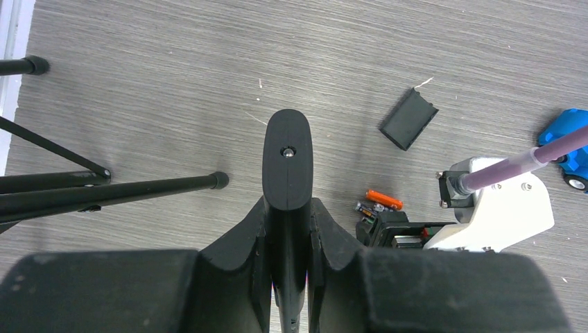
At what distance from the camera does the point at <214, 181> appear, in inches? about 11.7 inches
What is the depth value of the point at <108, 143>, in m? about 0.317 meters
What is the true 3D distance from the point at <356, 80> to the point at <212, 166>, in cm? about 18.6 centimeters
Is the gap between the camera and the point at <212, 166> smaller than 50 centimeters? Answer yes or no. yes
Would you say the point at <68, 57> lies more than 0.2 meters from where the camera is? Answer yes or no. yes
